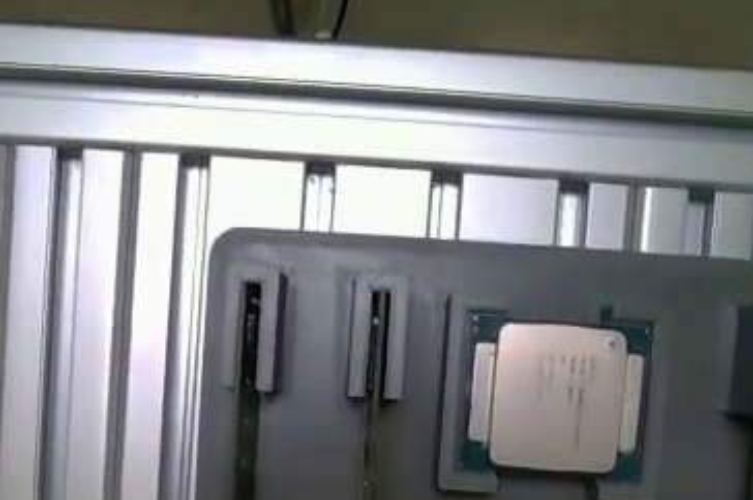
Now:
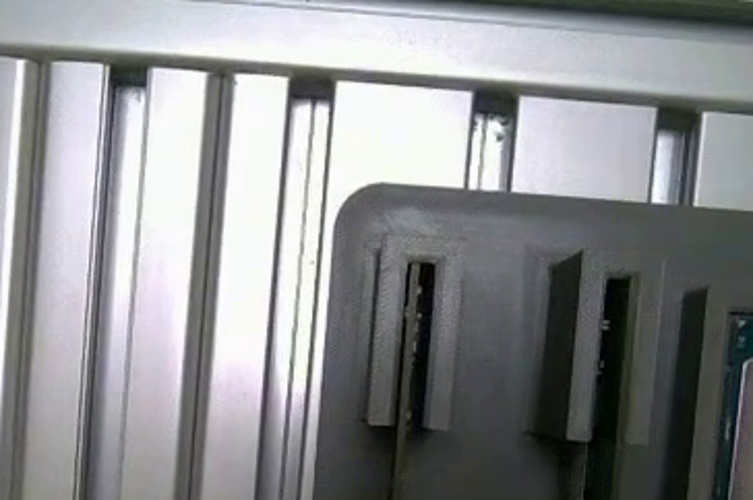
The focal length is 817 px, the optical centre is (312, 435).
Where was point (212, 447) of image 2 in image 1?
[131, 411]
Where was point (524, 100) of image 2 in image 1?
[340, 167]
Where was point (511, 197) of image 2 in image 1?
[327, 235]
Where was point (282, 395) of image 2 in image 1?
[181, 384]
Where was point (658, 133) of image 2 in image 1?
[433, 189]
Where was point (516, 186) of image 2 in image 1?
[335, 227]
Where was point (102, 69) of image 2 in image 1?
[51, 151]
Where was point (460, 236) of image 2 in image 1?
[294, 263]
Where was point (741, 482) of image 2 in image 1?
[476, 425]
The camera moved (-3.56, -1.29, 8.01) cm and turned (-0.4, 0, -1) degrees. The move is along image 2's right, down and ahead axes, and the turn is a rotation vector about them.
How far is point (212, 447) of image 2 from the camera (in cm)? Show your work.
Match in image 1: (131, 411)
Lens distortion: small
With the camera's turn undone = (131, 411) rotated by (0.4, 0, 1) degrees = (131, 402)
Disparity in x = 131 − 212 = -81 px
Pixels from centre = 131 − 312 = -181 px
Depth = (focal length × move right − pixels from centre × move ahead) / disparity = (817 × (-3.56) − (-181) × 8.01) / (-81) = (-2908.52 − (-1449.81)) / (-81) = -1458.71 / (-81) = 18.0 cm
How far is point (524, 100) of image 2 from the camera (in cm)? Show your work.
Match in image 1: (340, 167)
Lens distortion: small
With the camera's turn undone = (340, 167) rotated by (0.4, 0, 1) degrees = (345, 161)
Disparity in x = 345 − 524 = -179 px
Pixels from centre = 345 − 312 = 33 px
Depth = (focal length × move right − pixels from centre × move ahead) / disparity = (817 × (-3.56) − 33 × 8.01) / (-179) = (-2908.52 − 264.33) / (-179) = -3172.85 / (-179) = 17.7 cm
